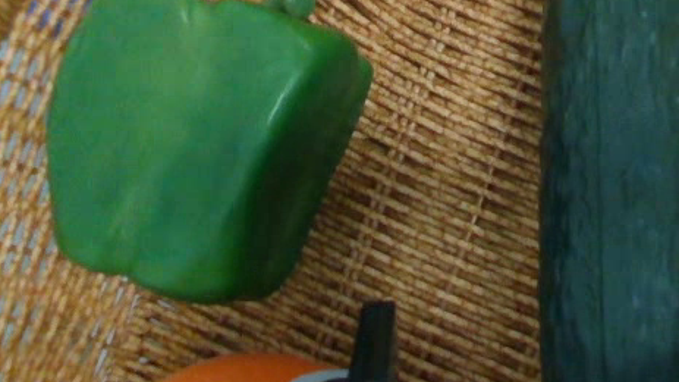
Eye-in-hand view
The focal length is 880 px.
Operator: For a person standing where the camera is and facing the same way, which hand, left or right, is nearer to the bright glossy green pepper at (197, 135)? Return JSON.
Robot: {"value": "left"}
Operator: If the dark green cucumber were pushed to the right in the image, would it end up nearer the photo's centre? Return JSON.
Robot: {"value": "no"}
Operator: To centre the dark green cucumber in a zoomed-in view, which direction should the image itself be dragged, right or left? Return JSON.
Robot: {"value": "left"}
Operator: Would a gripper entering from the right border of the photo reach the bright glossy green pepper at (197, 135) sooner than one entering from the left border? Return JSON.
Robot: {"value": "no"}
